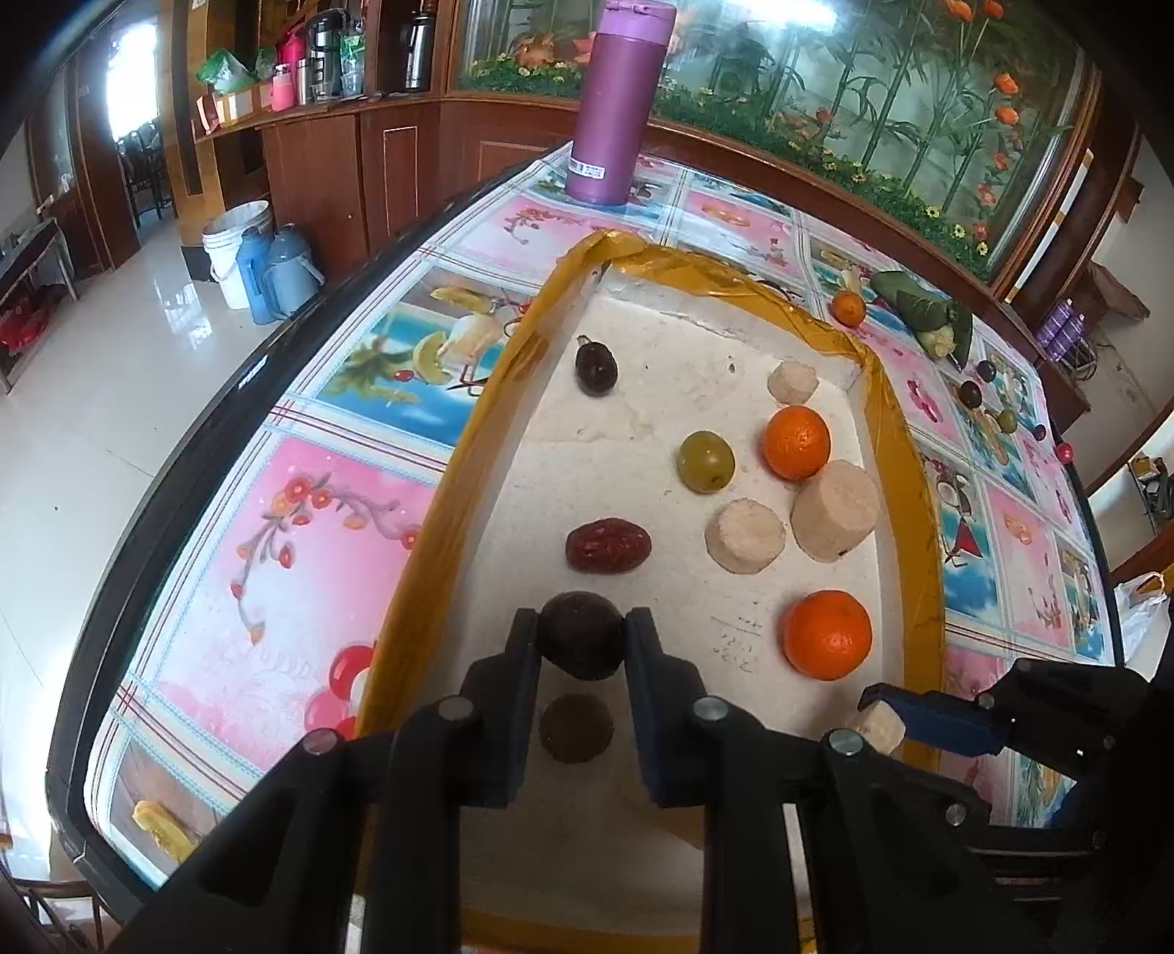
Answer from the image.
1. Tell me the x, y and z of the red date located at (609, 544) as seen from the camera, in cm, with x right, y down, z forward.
(1.0, 1.3, 15.1)
